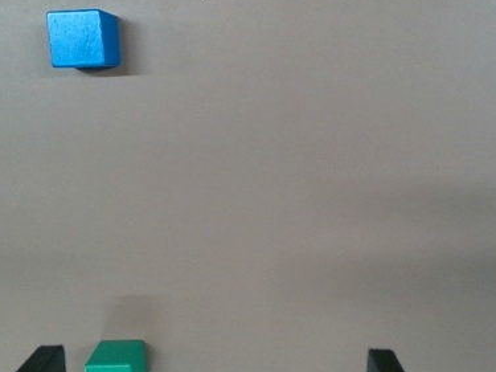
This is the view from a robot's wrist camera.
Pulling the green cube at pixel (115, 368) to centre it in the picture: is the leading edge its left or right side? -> right
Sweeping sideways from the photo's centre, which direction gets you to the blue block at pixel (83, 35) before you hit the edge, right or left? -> left
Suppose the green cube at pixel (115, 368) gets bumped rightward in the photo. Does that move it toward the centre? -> yes
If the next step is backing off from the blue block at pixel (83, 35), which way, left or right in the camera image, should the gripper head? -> right
